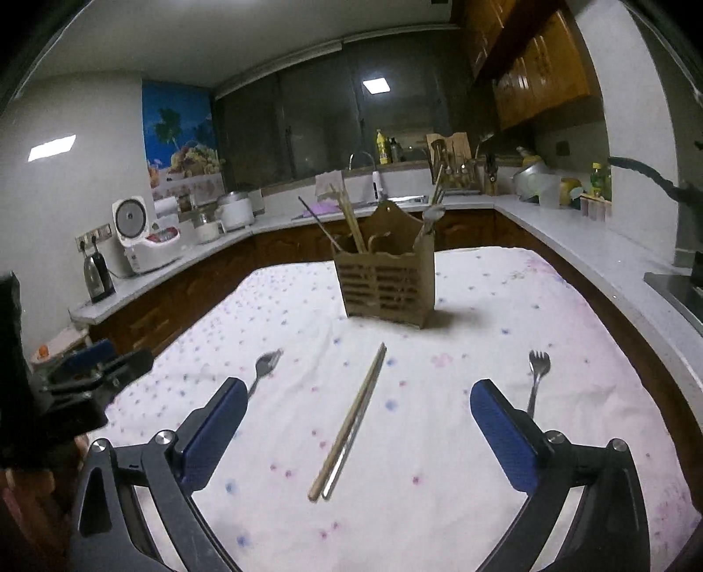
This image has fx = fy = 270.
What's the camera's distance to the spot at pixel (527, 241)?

The camera is 757 mm from the spot at pixel (527, 241).

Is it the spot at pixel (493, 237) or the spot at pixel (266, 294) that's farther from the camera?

Probably the spot at pixel (493, 237).

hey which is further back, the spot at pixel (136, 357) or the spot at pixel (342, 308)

The spot at pixel (342, 308), I'd say.

